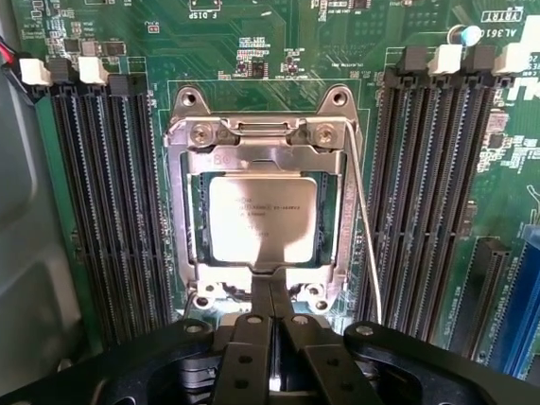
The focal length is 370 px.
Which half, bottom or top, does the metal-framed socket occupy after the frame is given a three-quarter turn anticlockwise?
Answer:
Top
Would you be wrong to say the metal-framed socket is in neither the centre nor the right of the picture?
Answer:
No
